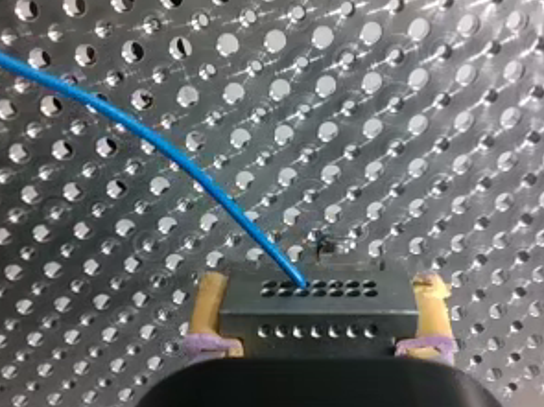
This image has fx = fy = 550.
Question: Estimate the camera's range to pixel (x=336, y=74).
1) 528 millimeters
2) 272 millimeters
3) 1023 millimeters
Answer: 2

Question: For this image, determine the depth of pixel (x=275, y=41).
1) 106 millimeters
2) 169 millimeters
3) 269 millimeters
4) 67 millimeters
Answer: 3

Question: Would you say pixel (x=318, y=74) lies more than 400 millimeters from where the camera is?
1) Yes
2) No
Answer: 2

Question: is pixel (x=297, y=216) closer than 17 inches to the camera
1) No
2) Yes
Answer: 2

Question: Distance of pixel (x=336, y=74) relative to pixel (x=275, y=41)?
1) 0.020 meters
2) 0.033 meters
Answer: 2

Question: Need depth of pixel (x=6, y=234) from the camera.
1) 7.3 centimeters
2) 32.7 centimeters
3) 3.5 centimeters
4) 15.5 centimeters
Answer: 2

